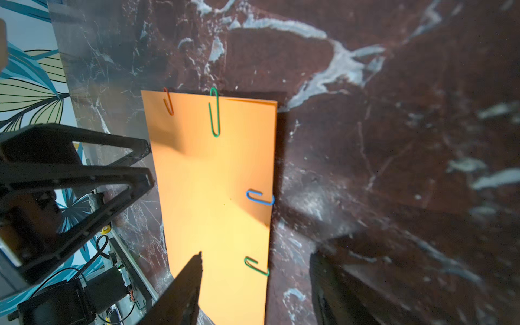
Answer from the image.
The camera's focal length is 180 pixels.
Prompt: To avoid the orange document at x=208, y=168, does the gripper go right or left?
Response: right

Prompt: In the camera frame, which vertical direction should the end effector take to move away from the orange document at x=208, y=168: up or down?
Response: down

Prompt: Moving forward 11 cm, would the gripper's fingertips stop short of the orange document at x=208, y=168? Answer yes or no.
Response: no

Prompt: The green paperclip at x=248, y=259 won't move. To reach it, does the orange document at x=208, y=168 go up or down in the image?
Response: down

